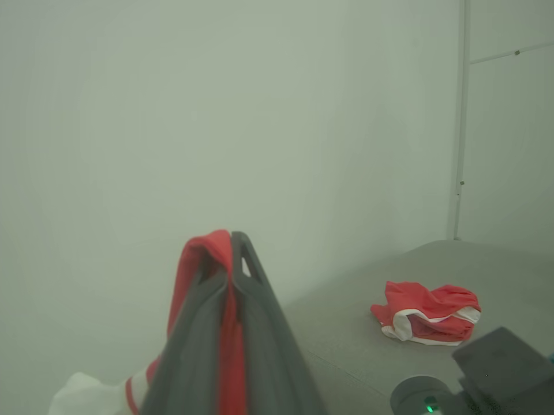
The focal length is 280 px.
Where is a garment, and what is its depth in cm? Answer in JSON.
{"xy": [430, 317], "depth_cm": 48.5}
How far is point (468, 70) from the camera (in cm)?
101.9
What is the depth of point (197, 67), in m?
0.638
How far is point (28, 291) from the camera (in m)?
0.518
